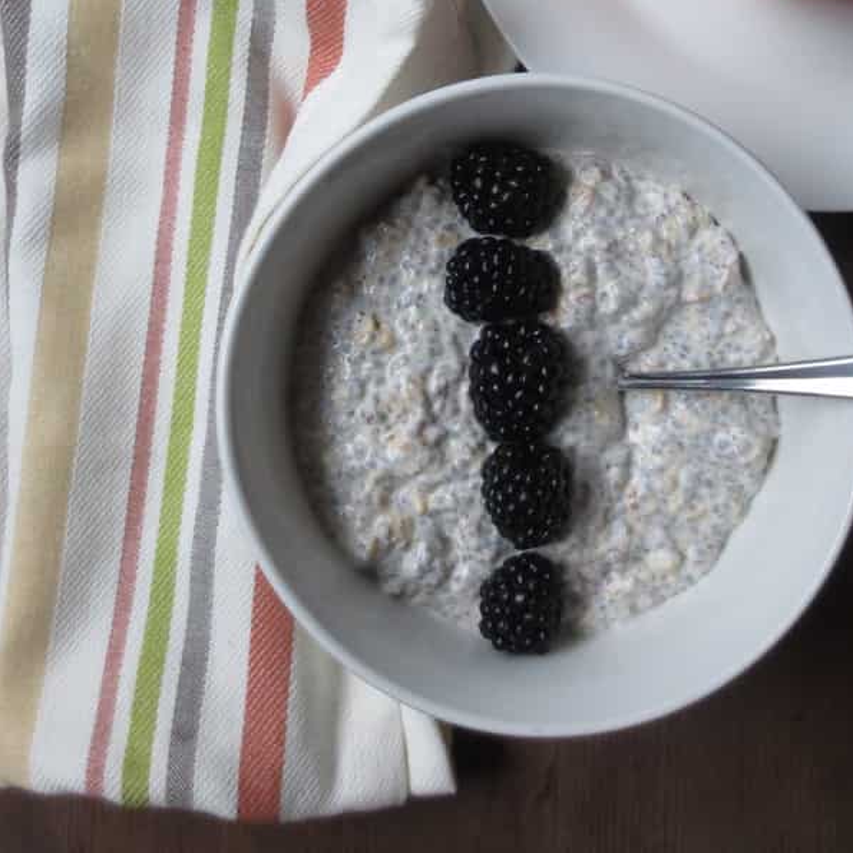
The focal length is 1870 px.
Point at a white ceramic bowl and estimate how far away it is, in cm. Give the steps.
Location: (654, 638)
Edges: (430, 93), (660, 713)
Size in the image = sqrt((660 - 430)^2 + (713 - 93)^2) = 661 px
Real size: about 15.1 cm
Distance = focal length * real size / size in the image = 1870 * 15.1 / 661 = 42.7 cm
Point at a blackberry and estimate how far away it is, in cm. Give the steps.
Location: (516, 379)
Edges: (511, 437), (522, 320)
Size in the image = sqrt((522 - 511)^2 + (437 - 320)^2) = 118 px
Real size: about 2.7 cm
Distance = focal length * real size / size in the image = 1870 * 2.7 / 118 = 42.8 cm
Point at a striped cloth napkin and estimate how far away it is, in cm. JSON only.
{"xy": [116, 264], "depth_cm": 48.4}
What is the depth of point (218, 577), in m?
0.475
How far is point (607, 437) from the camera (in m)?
0.440
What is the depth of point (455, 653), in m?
0.438
